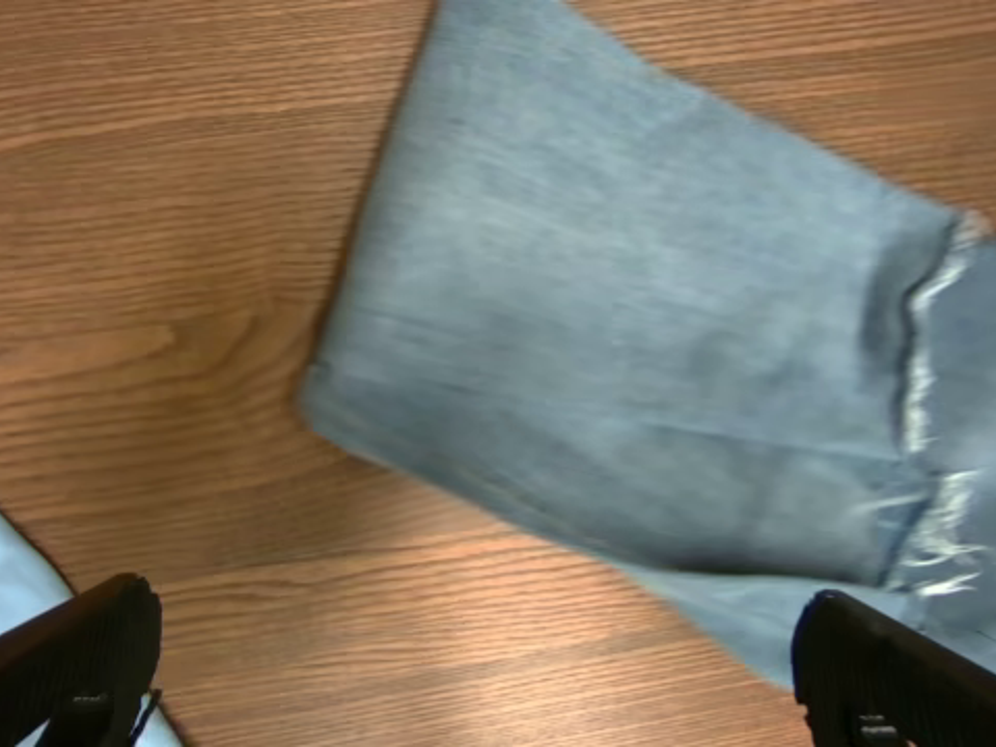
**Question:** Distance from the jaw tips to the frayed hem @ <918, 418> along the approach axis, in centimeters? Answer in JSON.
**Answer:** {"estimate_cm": 24.9}

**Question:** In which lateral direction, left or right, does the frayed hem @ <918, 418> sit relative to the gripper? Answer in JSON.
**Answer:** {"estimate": "right"}

